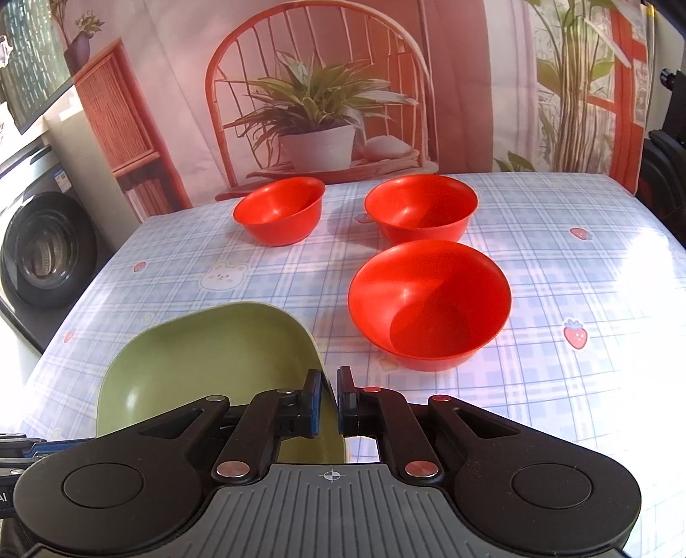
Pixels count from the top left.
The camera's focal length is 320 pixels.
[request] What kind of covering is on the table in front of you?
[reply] The table has a pale blue-and-white plaid covering with small strawberry and cartoon animal pictures on it.
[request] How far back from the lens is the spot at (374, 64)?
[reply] 43.4 cm
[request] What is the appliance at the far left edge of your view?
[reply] It looks like a front-loading washing machine with a round, dark door.
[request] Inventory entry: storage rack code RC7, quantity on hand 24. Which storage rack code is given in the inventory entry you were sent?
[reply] The storage rack code is RC7.
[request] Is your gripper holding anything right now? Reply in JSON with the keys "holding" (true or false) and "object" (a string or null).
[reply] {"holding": false, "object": null}
